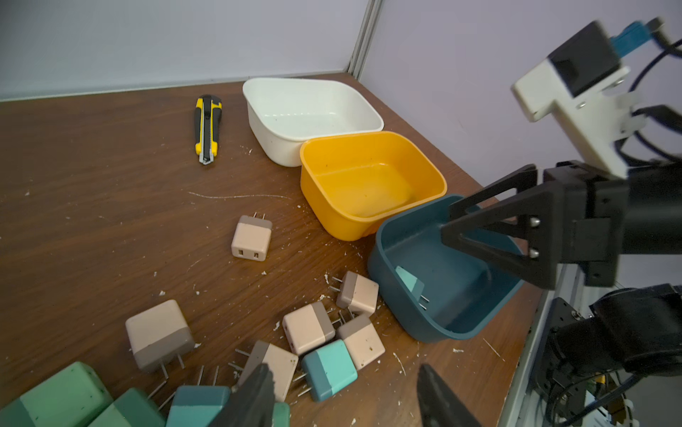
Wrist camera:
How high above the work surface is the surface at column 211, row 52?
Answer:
Relative to the work surface, the height of the surface at column 211, row 52 is 4.5cm.
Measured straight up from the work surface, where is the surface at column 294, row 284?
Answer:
Measured up from the work surface, the surface at column 294, row 284 is at 0.0cm.
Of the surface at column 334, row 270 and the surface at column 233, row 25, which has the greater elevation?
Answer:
Of the surface at column 334, row 270 and the surface at column 233, row 25, the surface at column 233, row 25 is higher.
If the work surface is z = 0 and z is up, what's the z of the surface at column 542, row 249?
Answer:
Measured up from the work surface, the surface at column 542, row 249 is at 19.9cm.
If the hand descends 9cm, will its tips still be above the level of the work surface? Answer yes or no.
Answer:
Yes.
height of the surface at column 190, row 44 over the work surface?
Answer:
Measured up from the work surface, the surface at column 190, row 44 is at 5.7cm.
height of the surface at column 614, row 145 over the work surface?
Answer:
Measured up from the work surface, the surface at column 614, row 145 is at 25.3cm.
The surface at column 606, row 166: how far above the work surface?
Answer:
Measured up from the work surface, the surface at column 606, row 166 is at 24.4cm.
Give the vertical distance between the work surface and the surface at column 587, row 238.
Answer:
The surface at column 587, row 238 is 21.7cm above the work surface.
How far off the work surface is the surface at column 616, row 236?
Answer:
The surface at column 616, row 236 is 22.6cm above the work surface.
